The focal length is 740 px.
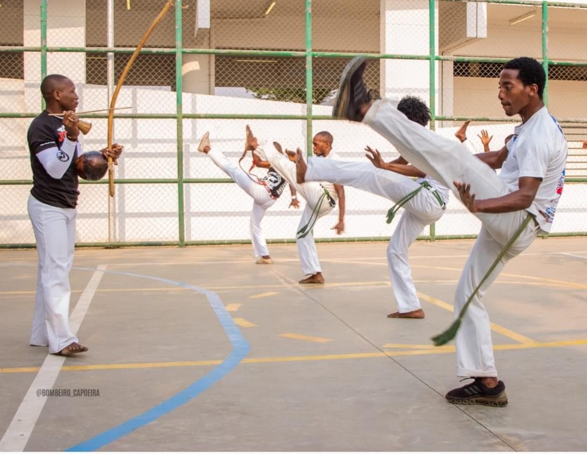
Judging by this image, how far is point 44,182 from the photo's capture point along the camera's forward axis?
17.8 feet

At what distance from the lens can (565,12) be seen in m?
19.6

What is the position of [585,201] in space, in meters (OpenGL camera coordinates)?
(6.32, 0.56, -16.00)

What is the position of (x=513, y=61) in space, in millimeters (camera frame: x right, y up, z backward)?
(1240, 931, -4160)

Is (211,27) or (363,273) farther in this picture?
(211,27)

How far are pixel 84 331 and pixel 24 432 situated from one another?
105 inches

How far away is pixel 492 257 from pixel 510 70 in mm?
1074

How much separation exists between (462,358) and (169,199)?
10.6m

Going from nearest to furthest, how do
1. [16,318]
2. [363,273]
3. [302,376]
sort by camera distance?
1. [302,376]
2. [16,318]
3. [363,273]

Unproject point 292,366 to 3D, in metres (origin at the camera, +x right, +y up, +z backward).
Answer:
(-0.01, -0.96, -5.05)

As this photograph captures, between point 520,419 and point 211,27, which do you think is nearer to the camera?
point 520,419

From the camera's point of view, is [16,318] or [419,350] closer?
[419,350]

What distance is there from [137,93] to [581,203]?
31.6 feet

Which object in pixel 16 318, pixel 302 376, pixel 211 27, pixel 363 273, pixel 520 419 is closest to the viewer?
pixel 520 419

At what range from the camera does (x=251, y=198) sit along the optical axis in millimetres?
14789

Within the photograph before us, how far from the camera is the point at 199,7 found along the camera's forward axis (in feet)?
51.4

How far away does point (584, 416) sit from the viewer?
392 cm

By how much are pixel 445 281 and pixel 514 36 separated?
13.9 m

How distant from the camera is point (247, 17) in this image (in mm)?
18967

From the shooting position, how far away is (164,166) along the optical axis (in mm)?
14367

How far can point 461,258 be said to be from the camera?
1176 cm

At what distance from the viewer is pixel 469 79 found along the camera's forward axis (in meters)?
22.0

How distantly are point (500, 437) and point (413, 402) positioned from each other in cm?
68
